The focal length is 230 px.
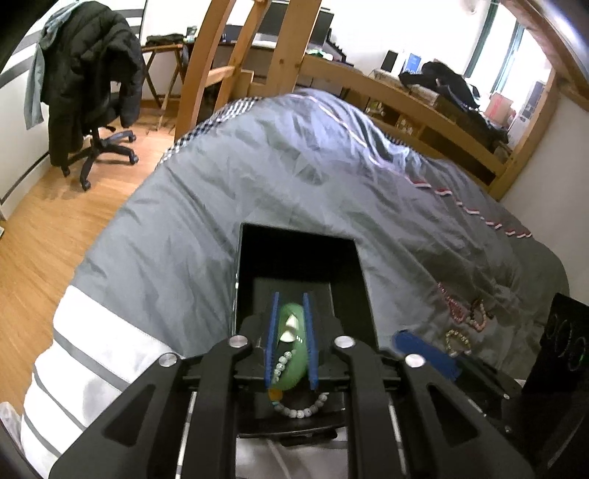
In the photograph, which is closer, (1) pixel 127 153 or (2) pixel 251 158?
(2) pixel 251 158

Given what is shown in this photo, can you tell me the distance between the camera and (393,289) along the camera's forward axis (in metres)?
0.281

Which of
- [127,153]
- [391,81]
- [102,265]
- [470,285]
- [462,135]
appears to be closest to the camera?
[102,265]

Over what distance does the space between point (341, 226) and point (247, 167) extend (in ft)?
0.481

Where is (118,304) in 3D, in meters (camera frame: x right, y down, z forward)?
(-0.136, 0.046, 0.134)

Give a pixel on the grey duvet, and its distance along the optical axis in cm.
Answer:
[295, 177], 31.4 cm

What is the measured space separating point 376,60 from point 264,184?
6.169ft

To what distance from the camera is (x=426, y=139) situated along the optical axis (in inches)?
29.78

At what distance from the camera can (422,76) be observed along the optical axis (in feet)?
2.199

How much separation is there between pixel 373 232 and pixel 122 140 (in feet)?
5.761

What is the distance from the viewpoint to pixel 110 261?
0.489ft

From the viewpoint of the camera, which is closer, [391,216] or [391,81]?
[391,216]

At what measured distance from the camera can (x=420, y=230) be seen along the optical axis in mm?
343

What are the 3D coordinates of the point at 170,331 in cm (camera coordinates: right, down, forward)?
(-9.6, 6.8, 15.2)

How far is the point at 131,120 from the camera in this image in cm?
86.0

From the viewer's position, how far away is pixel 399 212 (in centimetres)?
38.3

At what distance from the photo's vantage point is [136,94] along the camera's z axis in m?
0.758

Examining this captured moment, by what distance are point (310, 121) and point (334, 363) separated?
0.406 meters
